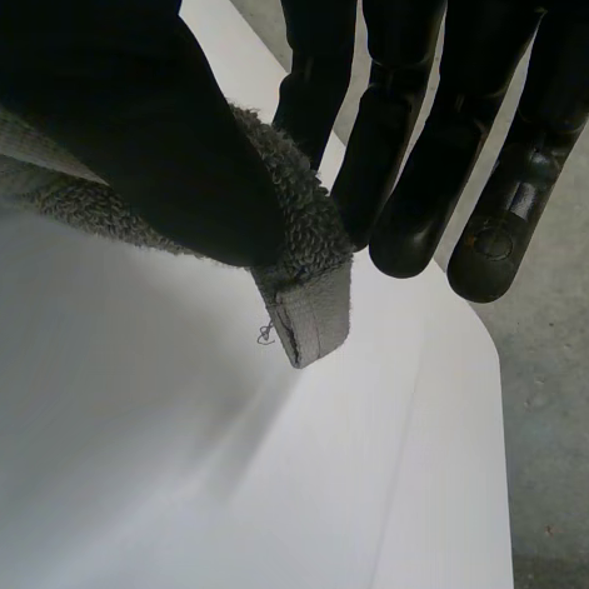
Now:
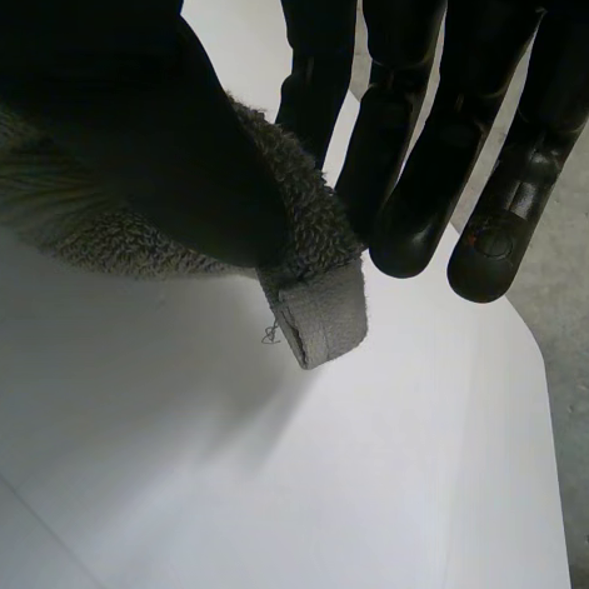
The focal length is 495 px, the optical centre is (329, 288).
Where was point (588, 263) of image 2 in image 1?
[539, 259]
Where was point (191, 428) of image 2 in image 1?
[92, 440]
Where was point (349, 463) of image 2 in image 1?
[273, 468]
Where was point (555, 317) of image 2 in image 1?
[510, 313]
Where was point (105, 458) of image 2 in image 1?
out of view
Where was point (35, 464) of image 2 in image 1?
out of view
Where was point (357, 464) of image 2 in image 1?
[281, 469]
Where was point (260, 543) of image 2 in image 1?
[165, 555]
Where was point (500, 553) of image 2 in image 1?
[439, 551]
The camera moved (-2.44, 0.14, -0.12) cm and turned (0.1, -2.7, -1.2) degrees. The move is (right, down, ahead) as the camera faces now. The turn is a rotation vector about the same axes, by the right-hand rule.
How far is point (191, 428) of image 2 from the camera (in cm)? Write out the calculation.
In image 1: (92, 440)
Lens distortion: small
Corrected for the turn = (92, 440) rotated by (-0.1, 2.7, 1.2) degrees = (117, 433)
Shift in x = 117 - 191 = -74 px
Pixels from centre = 117 - 329 = -212 px
Depth = (focal length × move right - pixels from centre × move ahead) / shift = (495 × (-2.44) - (-212) × (-0.12)) / (-74) = (-1207.8 - 25.44) / (-74) = -1233.24 / (-74) = 16.7 cm
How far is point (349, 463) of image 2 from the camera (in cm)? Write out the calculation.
In image 1: (273, 468)
Lens distortion: small
Corrected for the turn = (273, 468) rotated by (-0.1, 2.7, 1.2) degrees = (293, 467)
Shift in x = 293 - 349 = -56 px
Pixels from centre = 293 - 329 = -36 px
Depth = (focal length × move right - pixels from centre × move ahead) / shift = (495 × (-2.44) - (-36) × (-0.12)) / (-56) = (-1207.8 - 4.32) / (-56) = -1212.12 / (-56) = 21.6 cm
